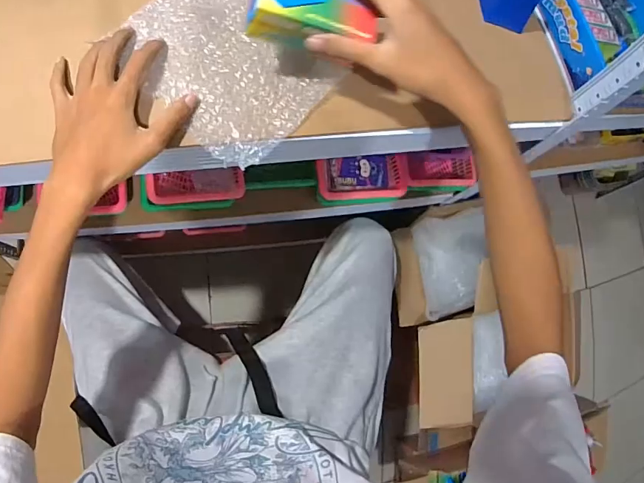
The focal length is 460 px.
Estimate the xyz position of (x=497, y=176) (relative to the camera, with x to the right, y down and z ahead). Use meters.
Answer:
(0.143, -0.046, 0.343)

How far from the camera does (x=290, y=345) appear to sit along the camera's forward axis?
61.7 centimetres

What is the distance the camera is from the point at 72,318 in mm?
567

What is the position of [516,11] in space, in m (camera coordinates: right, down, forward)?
(0.253, -0.251, 0.460)

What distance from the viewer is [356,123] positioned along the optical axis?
1.371ft

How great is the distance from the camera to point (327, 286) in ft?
2.219

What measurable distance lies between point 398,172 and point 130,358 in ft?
1.500

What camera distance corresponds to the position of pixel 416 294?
0.857 metres

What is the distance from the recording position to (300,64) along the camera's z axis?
1.345 ft

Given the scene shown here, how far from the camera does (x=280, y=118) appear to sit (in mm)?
399

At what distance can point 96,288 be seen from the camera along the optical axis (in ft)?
1.952

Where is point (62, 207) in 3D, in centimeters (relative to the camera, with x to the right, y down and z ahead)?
(-20.0, -2.4, 31.2)

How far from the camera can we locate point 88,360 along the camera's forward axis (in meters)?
0.539
